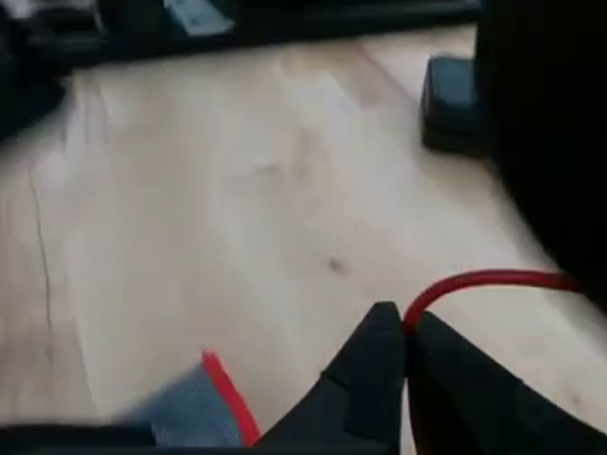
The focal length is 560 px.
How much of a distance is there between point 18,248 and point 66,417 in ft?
0.365

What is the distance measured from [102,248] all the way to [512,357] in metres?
0.216

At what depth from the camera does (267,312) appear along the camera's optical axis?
27.4 centimetres

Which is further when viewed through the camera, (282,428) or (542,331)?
(542,331)

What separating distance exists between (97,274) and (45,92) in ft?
0.696

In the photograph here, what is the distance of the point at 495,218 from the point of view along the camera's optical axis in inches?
13.11

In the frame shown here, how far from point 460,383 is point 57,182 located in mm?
324

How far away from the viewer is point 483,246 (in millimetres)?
314

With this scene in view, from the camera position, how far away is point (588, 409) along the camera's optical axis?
23.5 cm

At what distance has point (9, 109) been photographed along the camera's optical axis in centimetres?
8.9

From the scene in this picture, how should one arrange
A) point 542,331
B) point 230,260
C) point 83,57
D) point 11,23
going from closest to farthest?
point 11,23, point 542,331, point 230,260, point 83,57

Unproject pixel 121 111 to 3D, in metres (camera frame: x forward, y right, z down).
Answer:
(0.411, -0.128, -0.082)

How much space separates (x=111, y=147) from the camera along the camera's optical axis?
0.375m

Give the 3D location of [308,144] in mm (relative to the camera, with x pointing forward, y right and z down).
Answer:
(388, 4, -57)

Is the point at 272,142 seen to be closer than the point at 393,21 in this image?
Yes

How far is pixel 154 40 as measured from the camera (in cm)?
46.4

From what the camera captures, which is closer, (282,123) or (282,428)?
(282,428)

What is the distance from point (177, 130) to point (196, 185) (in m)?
0.066

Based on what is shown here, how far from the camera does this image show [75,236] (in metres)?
0.312

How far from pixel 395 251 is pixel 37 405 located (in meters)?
0.185

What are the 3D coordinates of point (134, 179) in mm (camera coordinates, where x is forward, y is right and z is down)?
(350, -102, -29)

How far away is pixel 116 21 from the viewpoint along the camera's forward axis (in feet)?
1.507

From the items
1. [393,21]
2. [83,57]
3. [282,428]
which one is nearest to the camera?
[282,428]
